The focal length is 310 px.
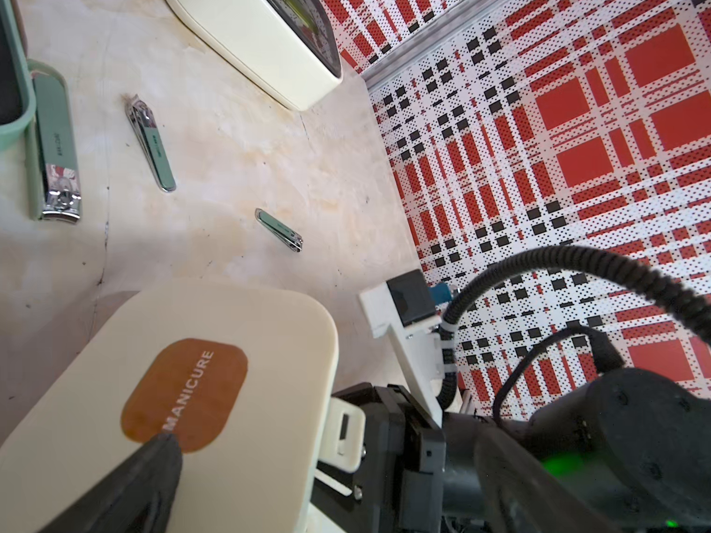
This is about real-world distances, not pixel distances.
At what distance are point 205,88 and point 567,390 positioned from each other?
0.78m

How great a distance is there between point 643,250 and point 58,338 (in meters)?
0.81

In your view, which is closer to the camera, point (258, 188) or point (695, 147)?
point (258, 188)

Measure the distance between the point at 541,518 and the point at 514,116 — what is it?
763 millimetres

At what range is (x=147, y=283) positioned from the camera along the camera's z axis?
0.17 metres

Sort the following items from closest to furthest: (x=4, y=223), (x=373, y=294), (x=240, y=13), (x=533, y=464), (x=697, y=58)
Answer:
(x=533, y=464)
(x=4, y=223)
(x=373, y=294)
(x=240, y=13)
(x=697, y=58)

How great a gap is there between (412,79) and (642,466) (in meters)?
0.80

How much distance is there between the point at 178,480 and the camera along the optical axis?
91mm

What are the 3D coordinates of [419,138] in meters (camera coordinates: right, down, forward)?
(0.147, -0.285, 0.776)

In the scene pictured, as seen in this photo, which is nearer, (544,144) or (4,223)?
(4,223)

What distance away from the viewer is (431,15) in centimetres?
70.0

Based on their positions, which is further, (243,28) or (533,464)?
(243,28)

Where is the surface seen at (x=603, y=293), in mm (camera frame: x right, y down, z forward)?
(460, 48, 643)

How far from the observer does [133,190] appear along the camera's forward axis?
0.18 meters

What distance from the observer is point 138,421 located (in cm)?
9.8

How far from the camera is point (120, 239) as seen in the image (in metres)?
0.17

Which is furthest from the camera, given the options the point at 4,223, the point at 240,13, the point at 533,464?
the point at 240,13

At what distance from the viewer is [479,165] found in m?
0.72

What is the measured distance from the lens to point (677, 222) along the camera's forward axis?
0.60 meters

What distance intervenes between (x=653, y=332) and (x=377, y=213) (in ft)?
1.73

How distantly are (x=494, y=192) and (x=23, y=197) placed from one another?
74.5cm

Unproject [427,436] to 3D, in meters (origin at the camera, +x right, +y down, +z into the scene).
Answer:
(0.037, 0.086, 0.175)

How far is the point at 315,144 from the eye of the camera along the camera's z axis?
42.3 cm
